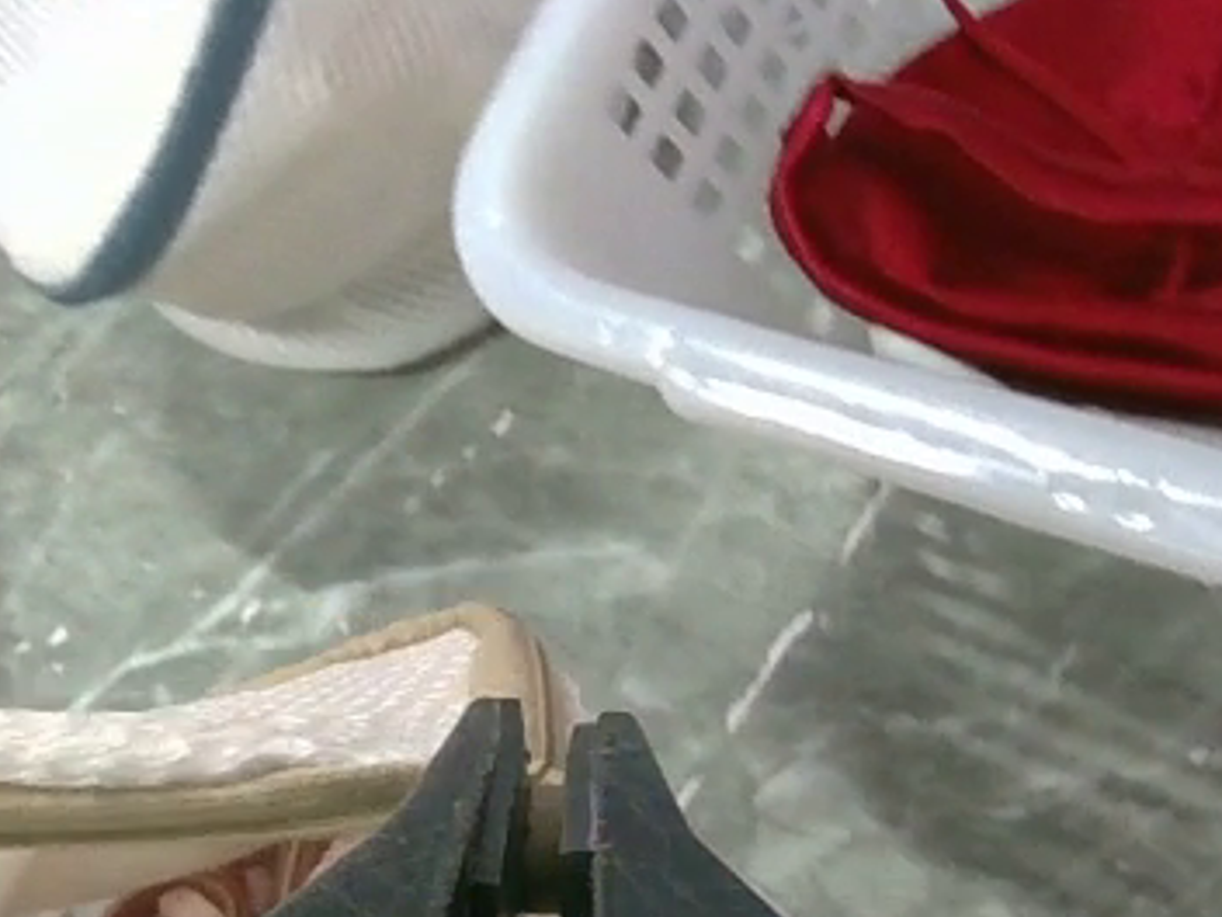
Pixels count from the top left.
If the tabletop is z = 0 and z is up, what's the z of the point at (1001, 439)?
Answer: 106 millimetres
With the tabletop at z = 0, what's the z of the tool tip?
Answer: 156 millimetres
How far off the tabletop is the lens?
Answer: 283 millimetres
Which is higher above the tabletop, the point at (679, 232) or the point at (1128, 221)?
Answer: the point at (679, 232)
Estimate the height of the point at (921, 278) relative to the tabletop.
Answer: 57 millimetres
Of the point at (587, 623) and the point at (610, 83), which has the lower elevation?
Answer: the point at (587, 623)
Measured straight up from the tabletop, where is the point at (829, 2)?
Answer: 59 millimetres
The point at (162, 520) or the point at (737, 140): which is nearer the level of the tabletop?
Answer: the point at (162, 520)
